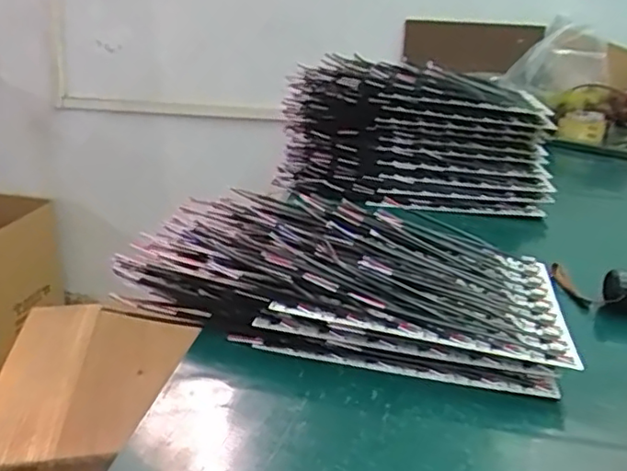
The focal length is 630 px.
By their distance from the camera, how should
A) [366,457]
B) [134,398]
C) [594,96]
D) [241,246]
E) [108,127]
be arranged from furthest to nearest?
[108,127] > [594,96] > [134,398] > [241,246] > [366,457]

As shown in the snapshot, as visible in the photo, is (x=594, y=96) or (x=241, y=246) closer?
(x=241, y=246)

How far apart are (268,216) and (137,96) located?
3.358 ft

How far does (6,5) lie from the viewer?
1504 mm

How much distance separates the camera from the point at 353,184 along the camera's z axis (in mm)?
847

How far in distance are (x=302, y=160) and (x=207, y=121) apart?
56.5 centimetres

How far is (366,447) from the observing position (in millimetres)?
409

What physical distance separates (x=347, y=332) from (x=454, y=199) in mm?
393

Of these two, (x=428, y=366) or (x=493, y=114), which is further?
(x=493, y=114)

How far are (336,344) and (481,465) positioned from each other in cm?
14.1

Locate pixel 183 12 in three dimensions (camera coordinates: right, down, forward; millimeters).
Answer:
(-283, -486, 1378)

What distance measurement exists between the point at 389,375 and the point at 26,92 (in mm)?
1422

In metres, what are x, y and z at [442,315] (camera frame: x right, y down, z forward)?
(0.101, 0.062, 0.495)

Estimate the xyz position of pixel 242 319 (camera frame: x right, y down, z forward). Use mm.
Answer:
(-58, 69, 518)

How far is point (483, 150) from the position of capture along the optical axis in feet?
2.765

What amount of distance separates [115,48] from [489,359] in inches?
51.45

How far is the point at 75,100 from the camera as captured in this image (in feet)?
5.178

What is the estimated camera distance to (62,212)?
166.0 centimetres

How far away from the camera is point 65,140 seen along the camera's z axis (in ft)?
5.294

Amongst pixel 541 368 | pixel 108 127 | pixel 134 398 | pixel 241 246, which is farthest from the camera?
pixel 108 127

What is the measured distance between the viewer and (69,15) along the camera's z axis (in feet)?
4.905

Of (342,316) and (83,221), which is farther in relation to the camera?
(83,221)

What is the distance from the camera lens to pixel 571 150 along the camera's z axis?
1.083 metres
